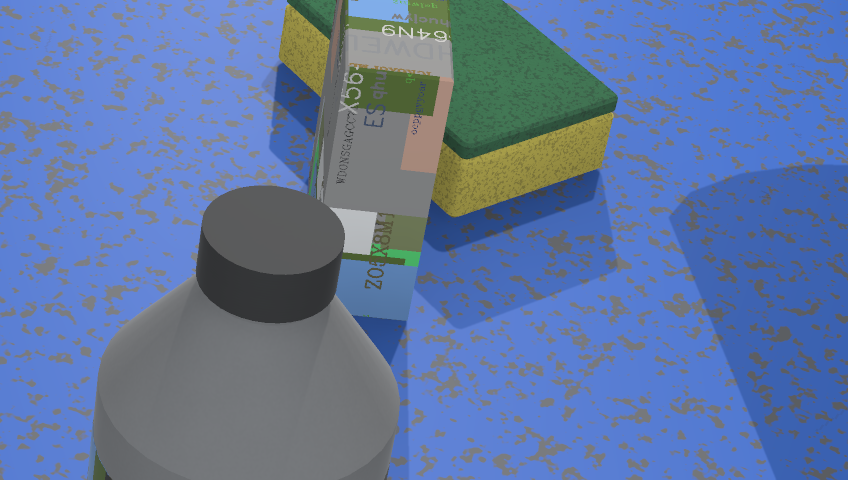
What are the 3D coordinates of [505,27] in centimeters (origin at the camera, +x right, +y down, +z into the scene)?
(2.6, -6.8, 82.3)

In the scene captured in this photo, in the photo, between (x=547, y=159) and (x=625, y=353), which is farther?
(x=547, y=159)

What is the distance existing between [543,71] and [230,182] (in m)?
0.106

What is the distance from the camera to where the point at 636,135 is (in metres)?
0.838

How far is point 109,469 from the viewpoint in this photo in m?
0.550

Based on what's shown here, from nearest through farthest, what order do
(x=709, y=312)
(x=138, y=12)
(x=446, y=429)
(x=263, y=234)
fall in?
(x=263, y=234)
(x=446, y=429)
(x=709, y=312)
(x=138, y=12)

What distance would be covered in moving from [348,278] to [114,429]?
0.647 ft

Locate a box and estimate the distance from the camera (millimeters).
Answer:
[382, 143], 704 millimeters

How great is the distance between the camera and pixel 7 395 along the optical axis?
27.30 inches

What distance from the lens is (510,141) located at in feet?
2.556

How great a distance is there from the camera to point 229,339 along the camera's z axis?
20.96 inches

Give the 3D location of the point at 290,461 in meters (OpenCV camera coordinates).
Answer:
(-0.028, 0.046, 0.535)

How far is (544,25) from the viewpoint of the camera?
2.894 feet

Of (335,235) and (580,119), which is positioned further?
(580,119)

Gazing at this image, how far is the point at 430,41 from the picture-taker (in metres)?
0.705

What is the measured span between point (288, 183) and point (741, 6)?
20.9cm

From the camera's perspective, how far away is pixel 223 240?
0.527 meters

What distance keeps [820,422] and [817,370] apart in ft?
0.077
